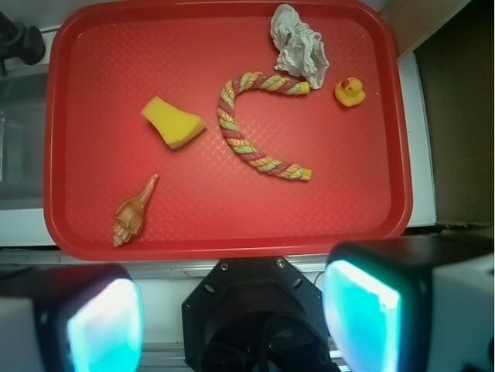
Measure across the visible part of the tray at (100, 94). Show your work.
True span ≈ 41.4 cm
Edge pixels: (46, 130), (404, 130)
Apparent span = 404 − 46 = 358 px
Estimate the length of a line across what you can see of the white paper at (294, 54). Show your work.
True span ≈ 5.1 cm
Edge pixels: (286, 71), (309, 27)
Apparent span = √((309 − 286)² + (71 − 27)²) = 50 px
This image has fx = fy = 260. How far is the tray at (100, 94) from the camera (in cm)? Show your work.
Distance = focal length × true span / apparent span = 260 × 41.4 / 358 = 30.1 cm
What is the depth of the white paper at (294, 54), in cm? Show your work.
Distance = focal length × true span / apparent span = 260 × 5.1 / 50 = 26.5 cm
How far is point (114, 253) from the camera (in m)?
0.27
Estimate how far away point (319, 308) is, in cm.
25.9
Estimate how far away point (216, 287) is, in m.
0.27
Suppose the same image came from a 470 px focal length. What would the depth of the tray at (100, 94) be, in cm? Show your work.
Distance = focal length × true span / apparent span = 470 × 41.4 / 358 = 54.4 cm
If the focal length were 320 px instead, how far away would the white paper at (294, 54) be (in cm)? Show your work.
Distance = focal length × true span / apparent span = 320 × 5.1 / 50 = 32.6 cm
